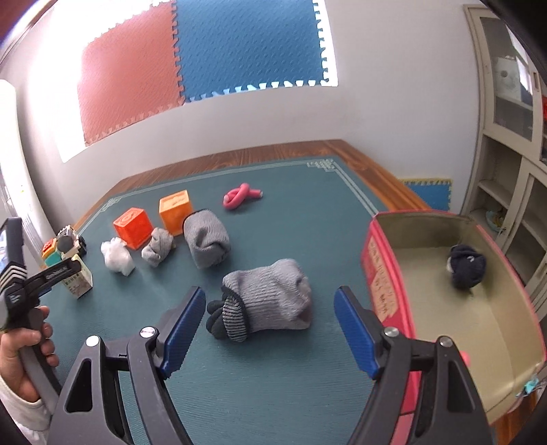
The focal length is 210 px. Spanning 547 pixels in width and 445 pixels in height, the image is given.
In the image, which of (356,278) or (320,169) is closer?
(356,278)

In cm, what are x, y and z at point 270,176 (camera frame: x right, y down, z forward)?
(0.3, -13.8, 49.7)

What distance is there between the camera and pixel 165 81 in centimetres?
60.4

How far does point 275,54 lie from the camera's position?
0.573 meters

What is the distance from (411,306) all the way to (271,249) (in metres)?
0.195

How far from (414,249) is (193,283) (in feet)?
0.996

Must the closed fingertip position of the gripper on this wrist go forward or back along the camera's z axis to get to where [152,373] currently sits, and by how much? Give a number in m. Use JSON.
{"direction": "back", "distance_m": 0.080}

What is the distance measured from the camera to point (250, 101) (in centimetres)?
66.7

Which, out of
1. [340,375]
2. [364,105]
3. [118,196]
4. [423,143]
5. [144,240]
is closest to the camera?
[340,375]

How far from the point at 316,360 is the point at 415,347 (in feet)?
0.396

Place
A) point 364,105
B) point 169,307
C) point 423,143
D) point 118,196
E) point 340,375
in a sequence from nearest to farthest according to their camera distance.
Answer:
point 340,375 < point 169,307 < point 118,196 < point 364,105 < point 423,143

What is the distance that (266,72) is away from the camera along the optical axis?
62.0 cm

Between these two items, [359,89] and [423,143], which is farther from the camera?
[423,143]

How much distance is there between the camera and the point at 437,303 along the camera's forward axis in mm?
173

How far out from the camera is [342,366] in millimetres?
151

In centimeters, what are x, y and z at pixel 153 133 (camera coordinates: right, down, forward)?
(-47.7, -41.1, 70.4)

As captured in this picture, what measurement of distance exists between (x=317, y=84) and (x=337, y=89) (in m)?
0.082

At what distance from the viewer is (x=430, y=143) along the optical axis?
0.740 m

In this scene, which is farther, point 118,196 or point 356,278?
point 118,196

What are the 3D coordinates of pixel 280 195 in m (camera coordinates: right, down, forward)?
(0.023, -0.073, 0.408)

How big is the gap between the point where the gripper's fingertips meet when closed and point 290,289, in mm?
46

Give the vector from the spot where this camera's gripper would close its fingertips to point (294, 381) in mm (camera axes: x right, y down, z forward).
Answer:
(21, 91, 18)

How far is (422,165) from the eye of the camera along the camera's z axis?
2.666 ft

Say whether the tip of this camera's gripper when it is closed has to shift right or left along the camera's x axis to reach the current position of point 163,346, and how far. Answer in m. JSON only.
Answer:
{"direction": "left", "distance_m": 0.041}

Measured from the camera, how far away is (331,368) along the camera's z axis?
0.498 feet

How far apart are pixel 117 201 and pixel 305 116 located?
29.08 inches

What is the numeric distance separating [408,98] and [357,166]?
571 millimetres
